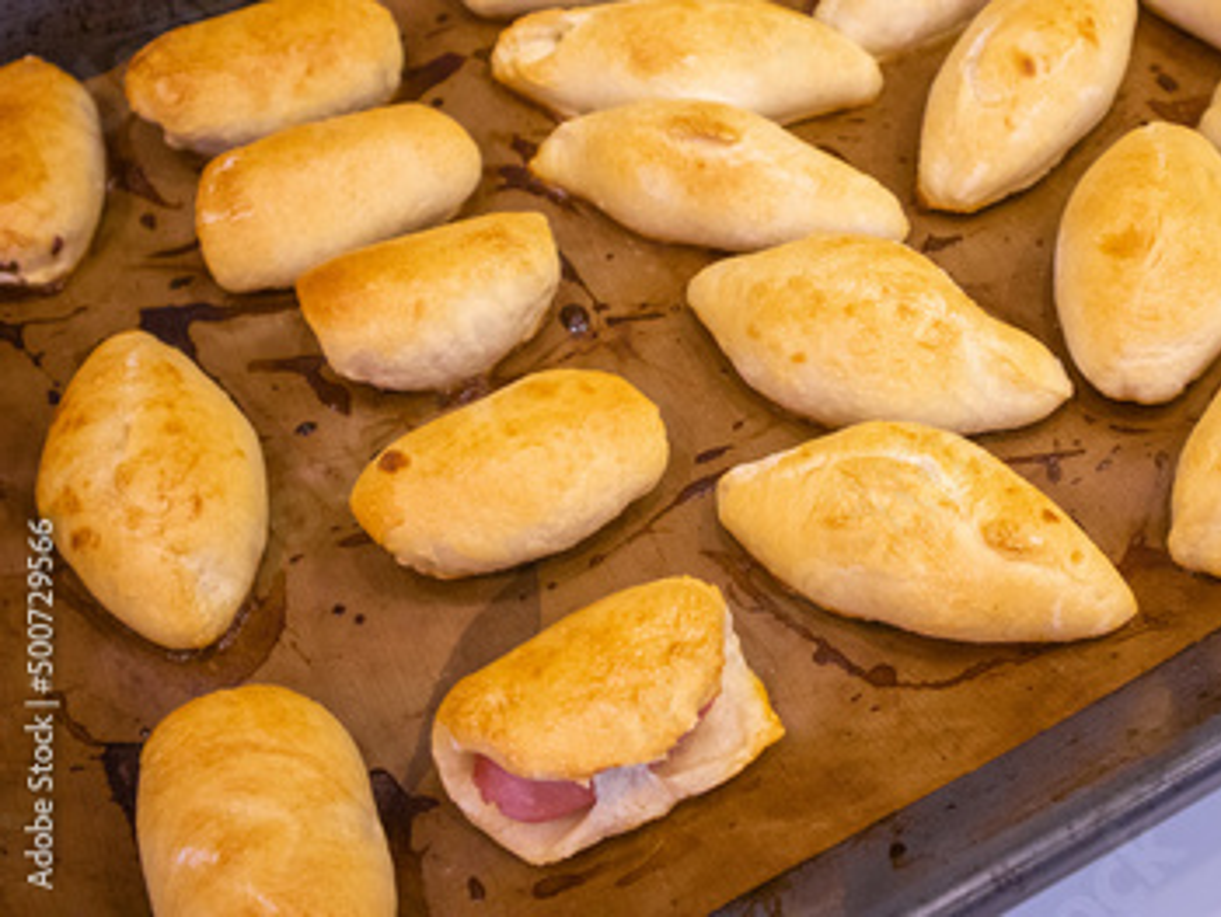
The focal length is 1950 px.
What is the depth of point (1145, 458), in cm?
54.7
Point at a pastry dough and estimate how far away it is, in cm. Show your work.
Position in the image: (922, 538)
Edges: (720, 482), (1135, 601)
Size in pixels = √((1135 − 720)² + (601 − 482)²) = 432 px
Physical size ≈ 11.2 cm
Distance = focal length × physical size ÷ size in pixels = 1950 × 11.2 ÷ 432 = 50.6 cm
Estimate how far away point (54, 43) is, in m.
0.615
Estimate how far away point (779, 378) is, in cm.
54.5
